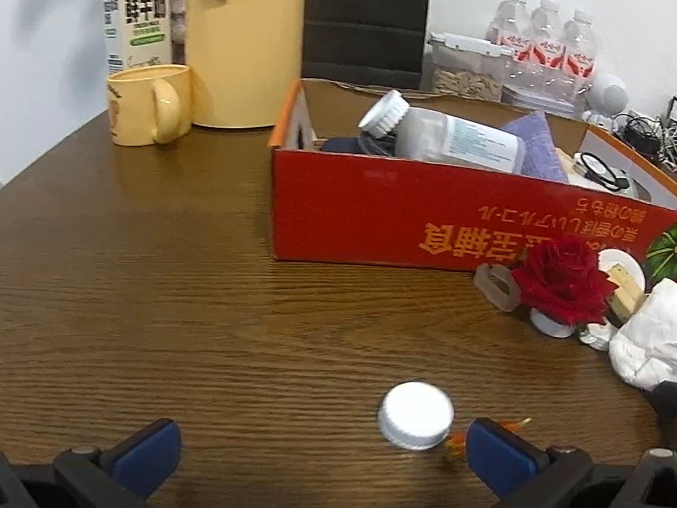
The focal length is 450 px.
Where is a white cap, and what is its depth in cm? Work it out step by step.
Pixel: (416, 413)
Endpoints: (378, 407), (452, 425)
Apparent size = sqrt((452 - 378)**2 + (425 - 407)**2) = 76 px
True size ~ 3.1 cm
Depth = focal length * true size / apparent size = 450 * 3.1 / 76 = 18.4 cm
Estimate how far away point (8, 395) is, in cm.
17.4
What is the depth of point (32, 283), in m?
0.242
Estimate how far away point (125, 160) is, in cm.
40.0
